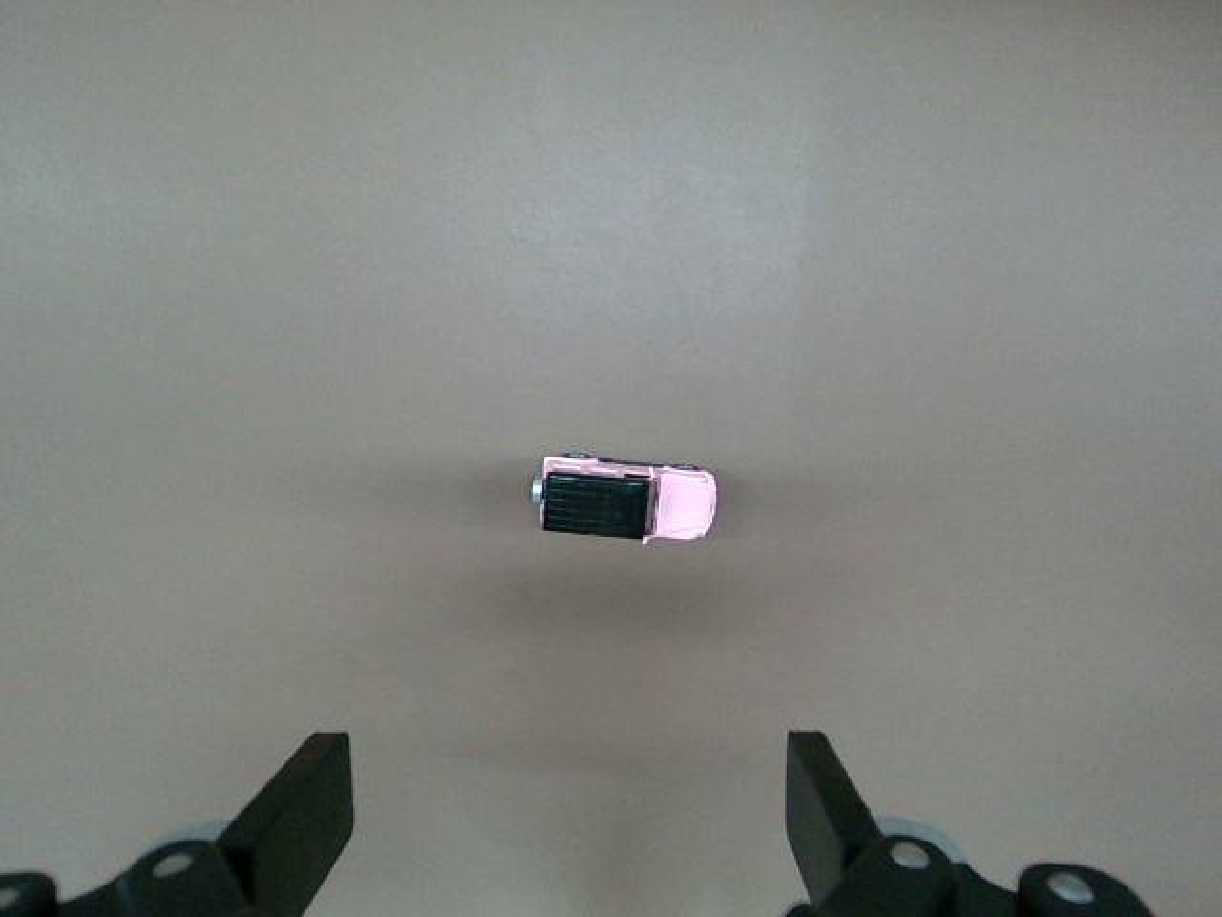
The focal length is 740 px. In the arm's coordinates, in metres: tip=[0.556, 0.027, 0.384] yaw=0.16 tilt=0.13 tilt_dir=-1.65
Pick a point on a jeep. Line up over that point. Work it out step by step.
Jeep: pixel (625, 505)
Spot straight below the gripper: (618, 438)
Offset right in the image ≈ 0.006 m
Offset up in the image ≈ -0.026 m
Image right, in the arm's axes = (cos(yaw), sin(yaw)) = (cos(0.16), sin(0.16)) = (0.987, 0.159)
Image up, in the arm's axes = (-sin(yaw), cos(yaw)) = (-0.159, 0.987)
Move = offset right × image right + offset up × image up = 0.006 × (0.987, 0.159) + (-0.026) × (-0.159, 0.987) = (0.010, -0.025) m
Goal = tip + move = (0.556, 0.027) + (0.010, -0.025) = (0.566, 0.002) m
Length of the move = √(0.010² + (-0.025)²) = 0.027 m
Lined up before moving (within 0.02 m)? 0.027 ≥ 0.02, so no
